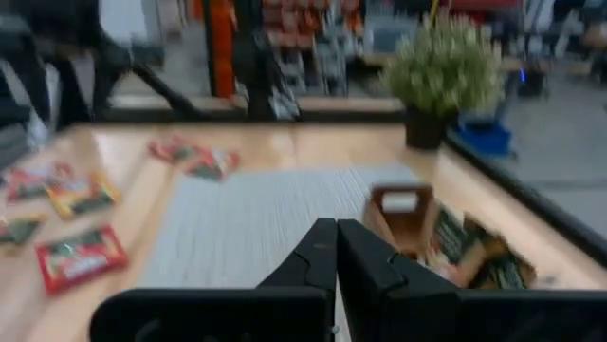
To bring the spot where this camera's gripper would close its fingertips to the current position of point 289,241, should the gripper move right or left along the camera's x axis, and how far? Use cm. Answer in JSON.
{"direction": "left", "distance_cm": 2.8}

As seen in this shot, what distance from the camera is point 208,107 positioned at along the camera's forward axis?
0.646 meters

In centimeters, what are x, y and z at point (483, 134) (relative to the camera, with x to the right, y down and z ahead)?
(140.4, -29.4, 241.0)

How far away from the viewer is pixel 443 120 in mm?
515

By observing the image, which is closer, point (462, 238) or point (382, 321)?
point (382, 321)

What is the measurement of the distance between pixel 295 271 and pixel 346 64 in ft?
7.065

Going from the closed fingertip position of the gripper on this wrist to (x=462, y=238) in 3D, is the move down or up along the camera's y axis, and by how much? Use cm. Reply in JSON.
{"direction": "down", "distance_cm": 3.1}

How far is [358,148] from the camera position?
563mm

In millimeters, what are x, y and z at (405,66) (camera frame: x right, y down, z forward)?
(159, -166, 486)

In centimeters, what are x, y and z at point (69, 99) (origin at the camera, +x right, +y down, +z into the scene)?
(-44.4, -13.6, 57.1)

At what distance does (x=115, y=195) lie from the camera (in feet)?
1.306

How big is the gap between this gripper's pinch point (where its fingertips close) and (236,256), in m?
0.232

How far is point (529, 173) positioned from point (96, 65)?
2.575 metres

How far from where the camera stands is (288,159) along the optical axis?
51.5 centimetres

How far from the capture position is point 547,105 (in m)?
3.550

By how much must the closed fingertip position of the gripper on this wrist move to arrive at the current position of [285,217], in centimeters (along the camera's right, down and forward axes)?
(-3.6, 3.7, 26.7)

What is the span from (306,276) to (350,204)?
348 mm

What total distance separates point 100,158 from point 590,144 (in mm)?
3514

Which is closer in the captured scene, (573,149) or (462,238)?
(462,238)

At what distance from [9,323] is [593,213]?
2.429 m

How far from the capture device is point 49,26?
0.946 feet

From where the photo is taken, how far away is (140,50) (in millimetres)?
337

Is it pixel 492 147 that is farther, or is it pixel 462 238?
pixel 492 147

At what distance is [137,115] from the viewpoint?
0.613 metres

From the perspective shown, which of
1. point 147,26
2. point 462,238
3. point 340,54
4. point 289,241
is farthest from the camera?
point 147,26

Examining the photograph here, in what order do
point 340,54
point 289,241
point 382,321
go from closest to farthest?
point 382,321 → point 289,241 → point 340,54

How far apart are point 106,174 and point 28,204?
0.311ft
